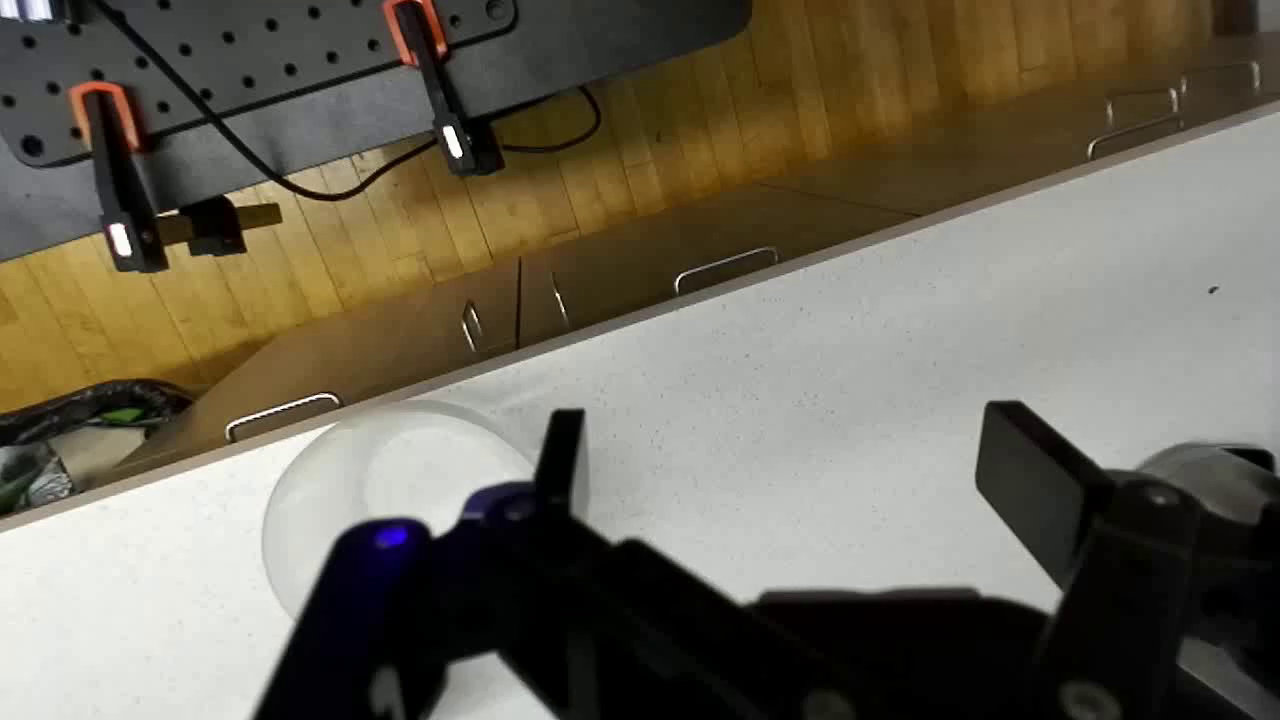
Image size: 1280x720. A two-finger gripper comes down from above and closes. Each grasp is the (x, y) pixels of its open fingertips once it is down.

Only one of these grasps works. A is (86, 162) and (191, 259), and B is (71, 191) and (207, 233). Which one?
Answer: B

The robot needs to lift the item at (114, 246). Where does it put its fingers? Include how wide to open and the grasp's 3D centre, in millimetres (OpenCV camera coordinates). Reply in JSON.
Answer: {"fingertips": [[92, 187], [157, 178]], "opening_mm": 37, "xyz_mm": [-317, -103, 444]}

